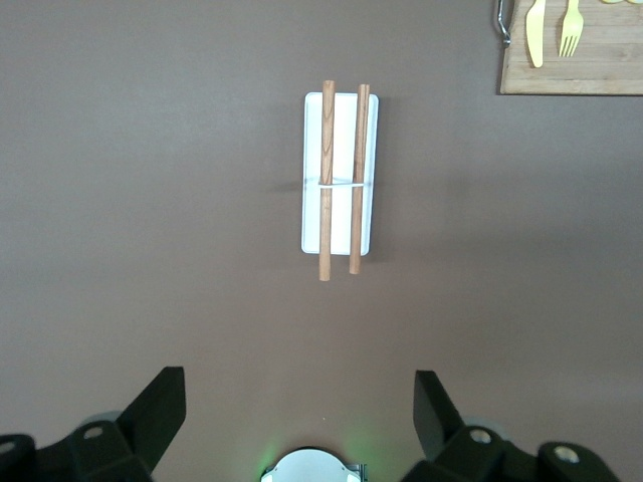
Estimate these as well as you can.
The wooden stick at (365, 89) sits 15 in from the gripper's fingertips.
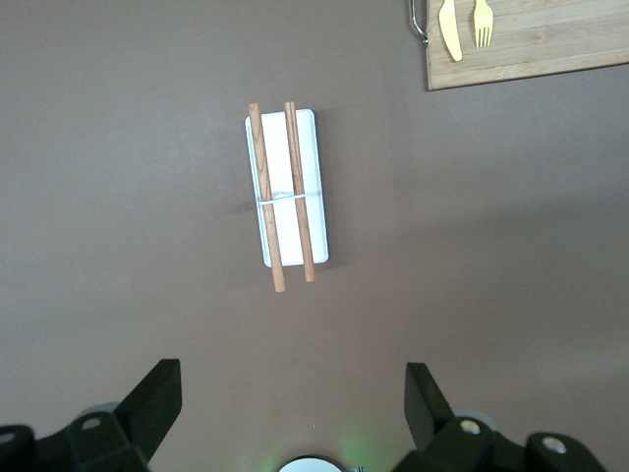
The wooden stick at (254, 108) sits 15 in from the gripper's fingertips.
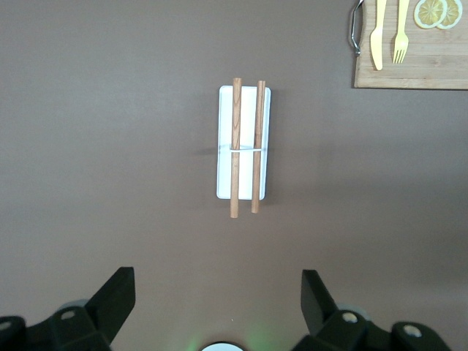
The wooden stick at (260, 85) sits 16 in from the gripper's fingertips.
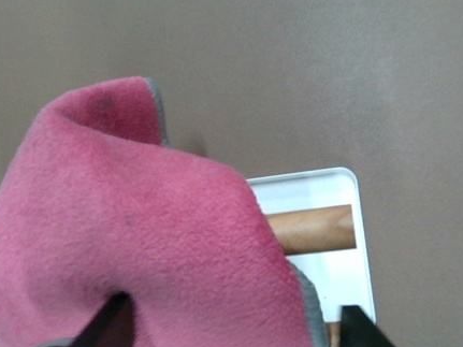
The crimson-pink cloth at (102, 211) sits 3 in from the gripper's fingertips.
